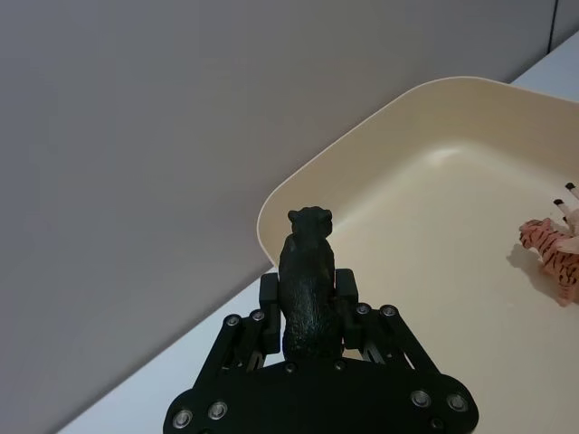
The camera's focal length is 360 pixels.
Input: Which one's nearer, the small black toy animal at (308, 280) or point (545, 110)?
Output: the small black toy animal at (308, 280)
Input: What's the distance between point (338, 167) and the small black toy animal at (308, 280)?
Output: 18.9 cm
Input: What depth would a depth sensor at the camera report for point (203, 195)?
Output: 28.0 cm
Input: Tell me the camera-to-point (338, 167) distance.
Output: 32.9 cm
